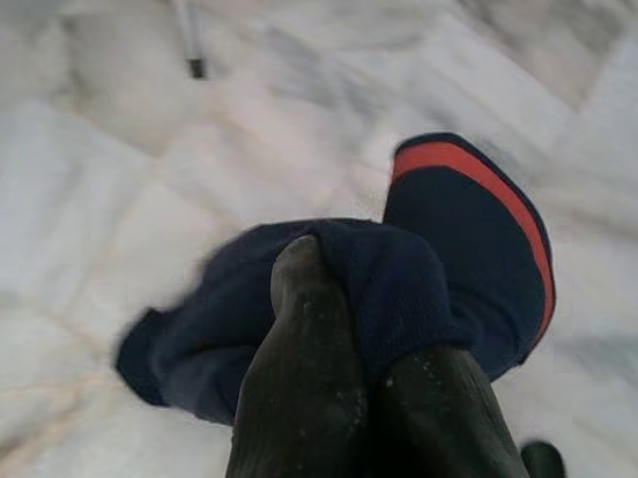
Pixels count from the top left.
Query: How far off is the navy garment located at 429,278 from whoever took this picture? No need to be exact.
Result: 3 inches.
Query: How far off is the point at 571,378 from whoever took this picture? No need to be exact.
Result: 26 inches.
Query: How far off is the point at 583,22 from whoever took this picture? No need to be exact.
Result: 35 inches.
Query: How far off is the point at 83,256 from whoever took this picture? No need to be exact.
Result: 26 inches.
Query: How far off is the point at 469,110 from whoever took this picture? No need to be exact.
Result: 32 inches.
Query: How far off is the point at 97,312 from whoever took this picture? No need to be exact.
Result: 25 inches.
